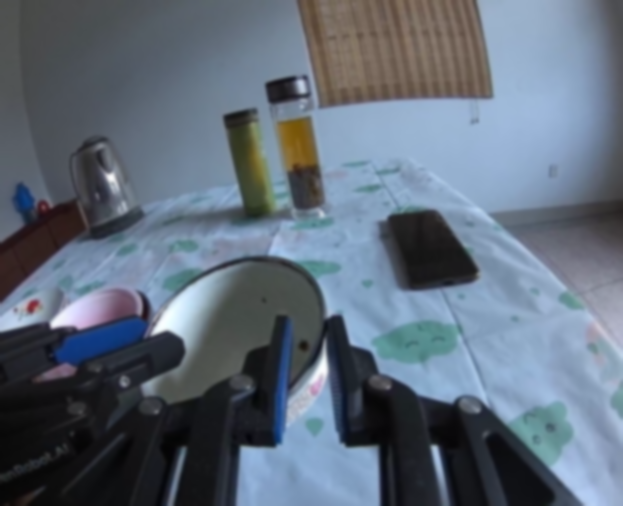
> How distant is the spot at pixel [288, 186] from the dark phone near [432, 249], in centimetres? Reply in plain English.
Somewhere around 25.3 cm.
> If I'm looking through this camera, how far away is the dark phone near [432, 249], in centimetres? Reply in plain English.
Close to 31.1 cm.
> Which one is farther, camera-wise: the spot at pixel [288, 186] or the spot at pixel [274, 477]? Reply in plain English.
It's the spot at pixel [288, 186].
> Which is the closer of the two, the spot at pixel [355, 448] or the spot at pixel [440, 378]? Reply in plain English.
That would be the spot at pixel [355, 448].
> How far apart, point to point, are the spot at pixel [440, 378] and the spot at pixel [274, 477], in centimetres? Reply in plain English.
12.6 cm
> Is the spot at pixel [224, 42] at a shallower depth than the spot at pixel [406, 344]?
No.
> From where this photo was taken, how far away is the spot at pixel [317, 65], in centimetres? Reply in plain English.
About 154.2 cm.
